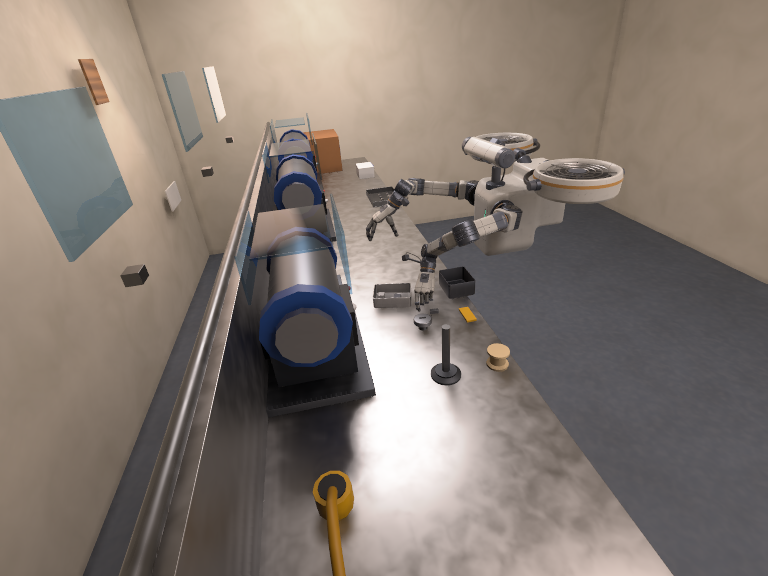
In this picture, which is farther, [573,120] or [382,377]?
[573,120]

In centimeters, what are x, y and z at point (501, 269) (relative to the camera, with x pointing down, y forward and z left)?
(-17.3, 380.9, -109.8)

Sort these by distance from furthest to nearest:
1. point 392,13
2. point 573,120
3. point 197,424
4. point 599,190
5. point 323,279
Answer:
1. point 573,120
2. point 392,13
3. point 599,190
4. point 323,279
5. point 197,424

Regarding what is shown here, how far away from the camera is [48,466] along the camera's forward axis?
1.680m

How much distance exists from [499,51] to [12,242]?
429.6cm

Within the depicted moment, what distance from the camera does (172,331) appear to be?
3.191 meters

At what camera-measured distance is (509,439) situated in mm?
1108

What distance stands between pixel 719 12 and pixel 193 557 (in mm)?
4795

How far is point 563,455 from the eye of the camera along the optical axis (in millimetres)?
1054

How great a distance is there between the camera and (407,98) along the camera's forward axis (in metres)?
4.206

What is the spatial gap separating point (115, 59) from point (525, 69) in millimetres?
3753

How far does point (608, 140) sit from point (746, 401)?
341.7cm

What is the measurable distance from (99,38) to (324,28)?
184.0 cm

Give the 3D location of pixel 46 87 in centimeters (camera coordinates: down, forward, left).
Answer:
(-103.3, 210.0, 173.9)

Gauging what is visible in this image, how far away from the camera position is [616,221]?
454.7 centimetres

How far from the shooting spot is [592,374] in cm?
256.8

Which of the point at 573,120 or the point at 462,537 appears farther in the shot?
the point at 573,120

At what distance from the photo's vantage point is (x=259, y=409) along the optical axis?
1138 millimetres

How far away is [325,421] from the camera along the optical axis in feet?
3.972

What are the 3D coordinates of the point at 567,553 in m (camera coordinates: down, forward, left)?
(0.558, 0.856, -0.386)

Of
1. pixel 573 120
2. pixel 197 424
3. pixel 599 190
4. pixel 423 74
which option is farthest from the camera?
pixel 573 120

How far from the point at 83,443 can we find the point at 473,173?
14.041 ft
